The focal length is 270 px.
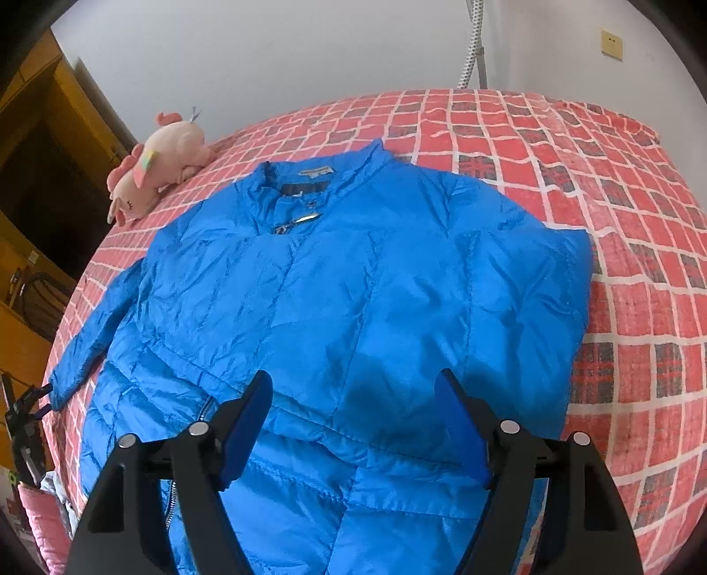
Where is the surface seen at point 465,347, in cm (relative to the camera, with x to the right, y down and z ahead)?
(6.4, 2.5, 14.3)

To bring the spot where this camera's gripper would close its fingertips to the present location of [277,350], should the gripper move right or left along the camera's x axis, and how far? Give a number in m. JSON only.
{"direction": "left", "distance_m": 0.050}

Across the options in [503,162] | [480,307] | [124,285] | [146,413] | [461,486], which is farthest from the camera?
[124,285]

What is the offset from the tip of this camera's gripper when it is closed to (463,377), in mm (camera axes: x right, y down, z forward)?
(58, 3, 4)

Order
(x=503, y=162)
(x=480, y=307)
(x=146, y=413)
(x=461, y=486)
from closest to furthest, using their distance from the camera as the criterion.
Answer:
(x=461, y=486)
(x=480, y=307)
(x=146, y=413)
(x=503, y=162)

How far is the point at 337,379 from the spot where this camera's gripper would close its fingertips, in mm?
28

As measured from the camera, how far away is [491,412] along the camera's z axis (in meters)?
0.081

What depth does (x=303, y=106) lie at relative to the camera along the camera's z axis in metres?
0.821

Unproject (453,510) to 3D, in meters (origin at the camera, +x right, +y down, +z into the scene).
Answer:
(0.050, 0.103, 0.098)

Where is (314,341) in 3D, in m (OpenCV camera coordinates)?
(-0.024, 0.025, 0.169)

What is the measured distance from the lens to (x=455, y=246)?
0.180 meters

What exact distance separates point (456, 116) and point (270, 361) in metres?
0.399

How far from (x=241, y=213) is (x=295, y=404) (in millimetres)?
226

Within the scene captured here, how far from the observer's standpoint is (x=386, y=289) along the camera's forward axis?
18.0 centimetres

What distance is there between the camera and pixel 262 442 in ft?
0.467

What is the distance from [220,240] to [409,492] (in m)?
0.281

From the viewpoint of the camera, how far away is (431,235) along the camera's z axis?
19.2 cm

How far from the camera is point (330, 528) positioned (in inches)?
4.17

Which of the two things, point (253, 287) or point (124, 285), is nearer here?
point (253, 287)

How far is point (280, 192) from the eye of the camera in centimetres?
28.1

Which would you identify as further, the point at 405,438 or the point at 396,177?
the point at 396,177

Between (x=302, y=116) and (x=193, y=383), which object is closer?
(x=193, y=383)

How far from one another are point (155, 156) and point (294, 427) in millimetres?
625

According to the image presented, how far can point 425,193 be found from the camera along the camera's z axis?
0.212 metres

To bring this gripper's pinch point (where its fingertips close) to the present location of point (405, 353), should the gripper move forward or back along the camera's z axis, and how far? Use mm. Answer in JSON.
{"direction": "forward", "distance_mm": 24}

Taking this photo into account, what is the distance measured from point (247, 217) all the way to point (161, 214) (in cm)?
34.8

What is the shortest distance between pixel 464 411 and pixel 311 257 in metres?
0.159
